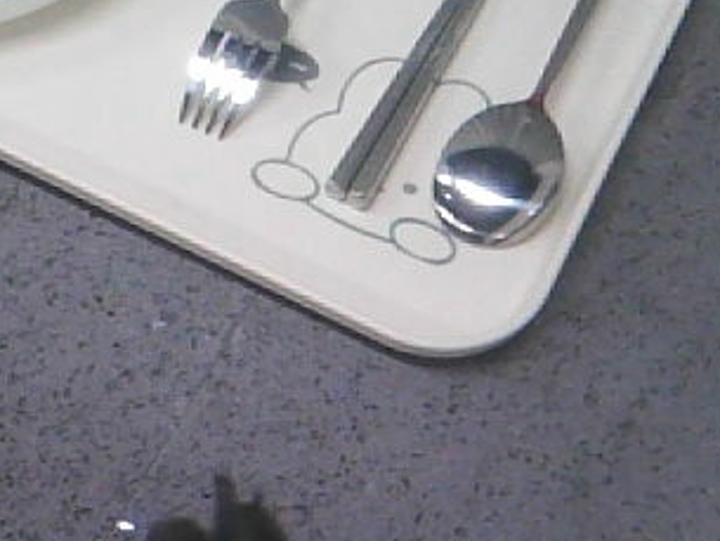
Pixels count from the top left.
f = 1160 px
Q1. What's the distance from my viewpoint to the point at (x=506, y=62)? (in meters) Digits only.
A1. 0.403

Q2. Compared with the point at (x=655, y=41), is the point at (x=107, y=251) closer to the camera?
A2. yes

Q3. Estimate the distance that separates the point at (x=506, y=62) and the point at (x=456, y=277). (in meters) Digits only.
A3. 0.089

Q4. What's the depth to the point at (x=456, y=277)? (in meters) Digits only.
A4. 0.354

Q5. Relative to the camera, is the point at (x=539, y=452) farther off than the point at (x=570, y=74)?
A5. no

